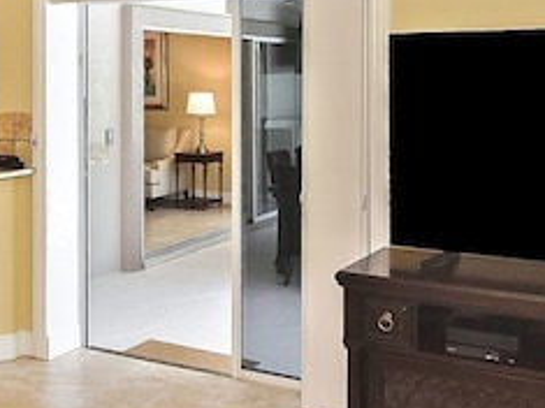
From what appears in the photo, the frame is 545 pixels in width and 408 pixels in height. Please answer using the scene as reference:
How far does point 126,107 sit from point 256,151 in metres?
2.56

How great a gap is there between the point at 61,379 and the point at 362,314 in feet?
6.03

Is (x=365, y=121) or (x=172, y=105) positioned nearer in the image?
(x=365, y=121)

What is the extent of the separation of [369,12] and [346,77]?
1.06ft

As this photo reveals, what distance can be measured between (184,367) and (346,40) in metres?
1.95

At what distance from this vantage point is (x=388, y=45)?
3772mm

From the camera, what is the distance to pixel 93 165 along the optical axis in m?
6.35

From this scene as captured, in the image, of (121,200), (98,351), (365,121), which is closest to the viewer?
(365,121)

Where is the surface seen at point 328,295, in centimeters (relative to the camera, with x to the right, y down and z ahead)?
(24, 42, 420)

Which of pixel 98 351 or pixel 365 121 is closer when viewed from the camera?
pixel 365 121

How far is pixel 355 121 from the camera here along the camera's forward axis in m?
4.05

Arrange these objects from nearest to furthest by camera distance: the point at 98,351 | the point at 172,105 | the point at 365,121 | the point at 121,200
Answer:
the point at 365,121
the point at 98,351
the point at 121,200
the point at 172,105

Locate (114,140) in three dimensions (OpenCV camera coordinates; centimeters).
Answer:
(-125, -51, 669)

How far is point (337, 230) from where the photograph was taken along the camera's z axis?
4147 mm

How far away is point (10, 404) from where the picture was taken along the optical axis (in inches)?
157

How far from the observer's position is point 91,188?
635cm

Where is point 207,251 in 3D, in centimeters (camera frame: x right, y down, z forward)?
(-62, 44, 812)

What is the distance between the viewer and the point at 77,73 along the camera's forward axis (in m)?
4.85

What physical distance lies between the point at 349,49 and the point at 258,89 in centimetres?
56

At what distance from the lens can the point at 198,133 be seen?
9.93m

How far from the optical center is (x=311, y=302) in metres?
4.24

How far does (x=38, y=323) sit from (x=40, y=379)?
42 cm
